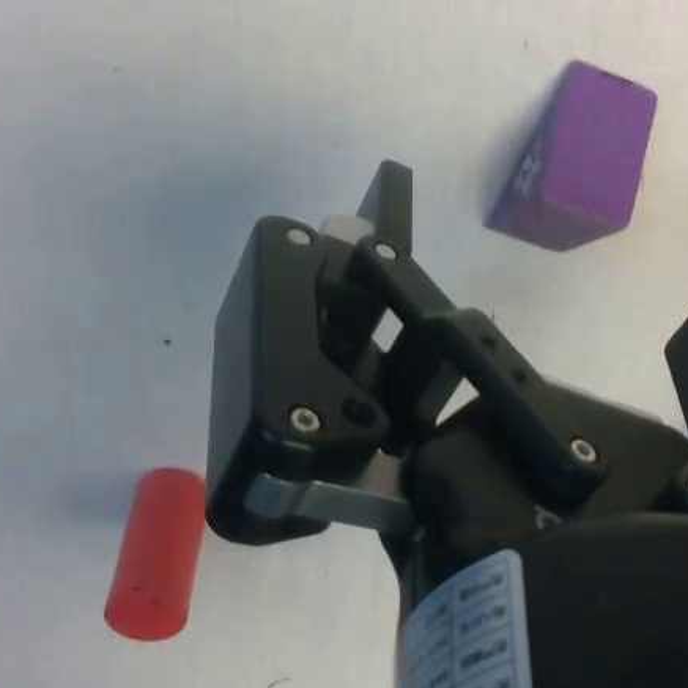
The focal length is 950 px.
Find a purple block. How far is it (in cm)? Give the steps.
Position in the image: (569, 196)
Opposite edges: (545, 247), (629, 80)
Span in the image = sqrt((629 - 545)^2 + (247 - 80)^2) = 187 px
Real span ≈ 5.6 cm
Distance = focal length * real span / span in the image = 950 * 5.6 / 187 = 28.4 cm
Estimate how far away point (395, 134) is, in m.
0.284
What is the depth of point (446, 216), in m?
0.303
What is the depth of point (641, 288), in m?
0.325
